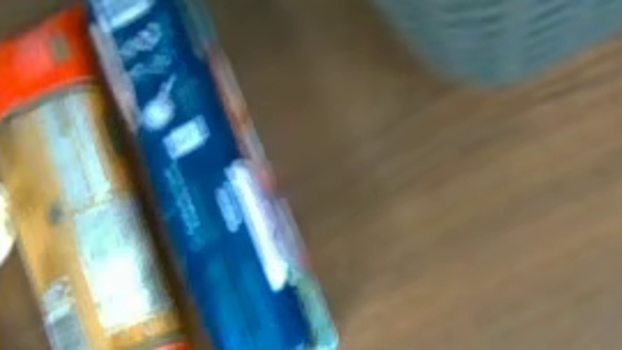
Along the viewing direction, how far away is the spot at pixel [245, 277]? roughly 40.1 cm
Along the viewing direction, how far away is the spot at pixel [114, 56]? roughly 45.1 cm
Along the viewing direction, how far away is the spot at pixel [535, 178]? roughly 44.5 cm
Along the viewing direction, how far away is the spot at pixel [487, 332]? roughly 43.5 cm
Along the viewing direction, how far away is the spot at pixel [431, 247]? roughly 45.3 cm
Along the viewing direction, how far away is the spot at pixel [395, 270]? roughly 45.6 cm
